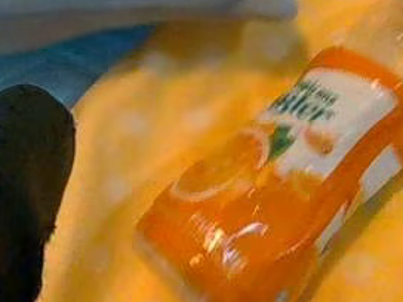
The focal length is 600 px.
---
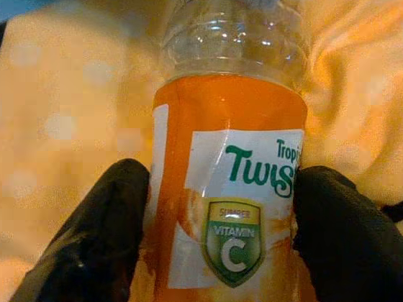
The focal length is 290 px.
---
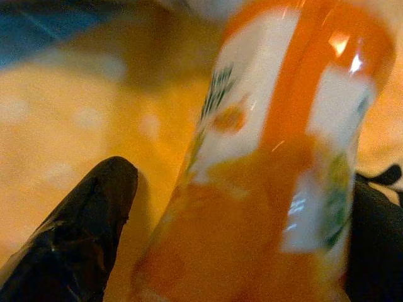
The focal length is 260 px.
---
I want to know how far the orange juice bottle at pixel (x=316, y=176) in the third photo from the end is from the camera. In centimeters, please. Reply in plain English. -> Its depth is about 19.9 cm.
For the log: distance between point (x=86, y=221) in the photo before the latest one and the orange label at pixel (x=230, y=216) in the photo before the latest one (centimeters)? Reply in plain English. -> Somewhere around 3.5 cm.
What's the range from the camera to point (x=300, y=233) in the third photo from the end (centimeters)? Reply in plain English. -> Somewhere near 19.5 cm.
